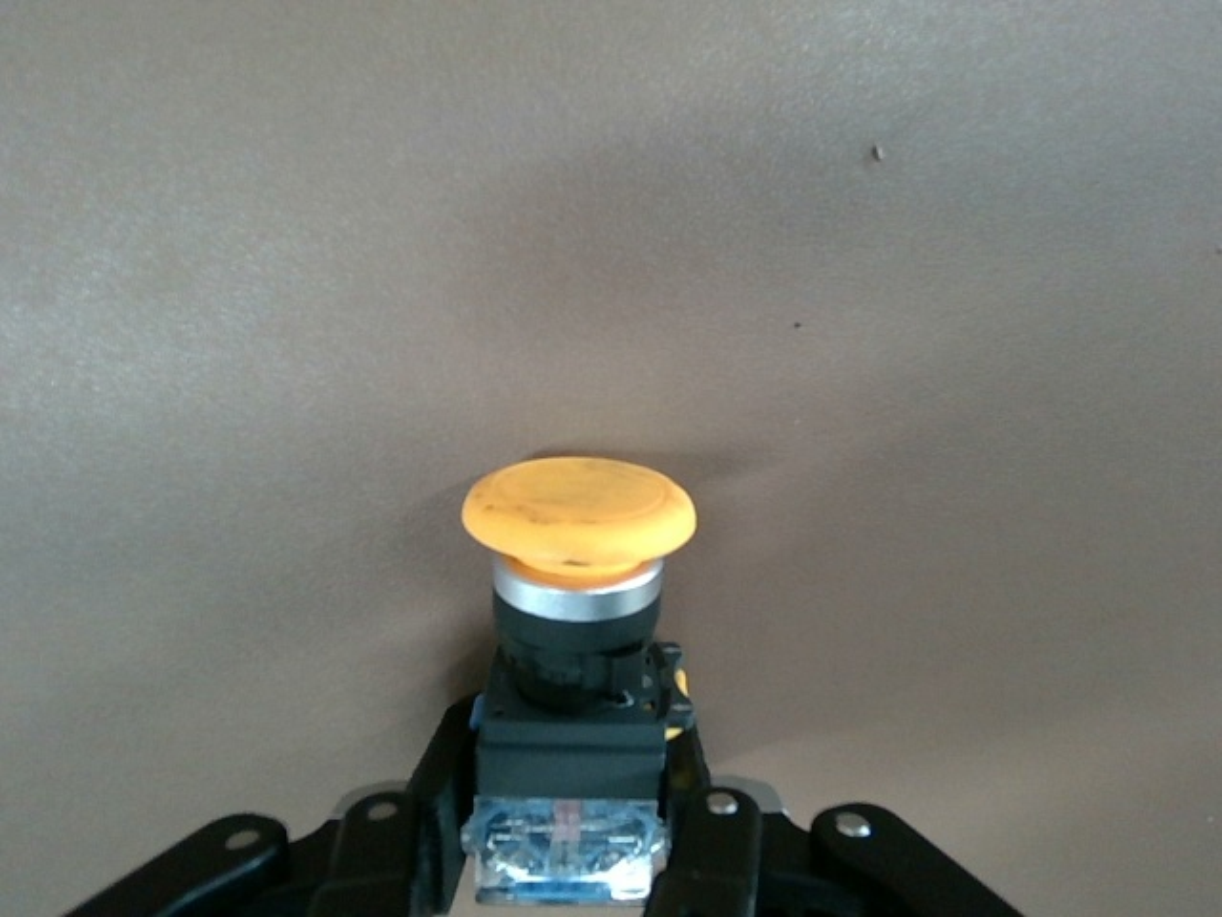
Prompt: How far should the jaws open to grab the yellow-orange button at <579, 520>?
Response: 3.8 cm.

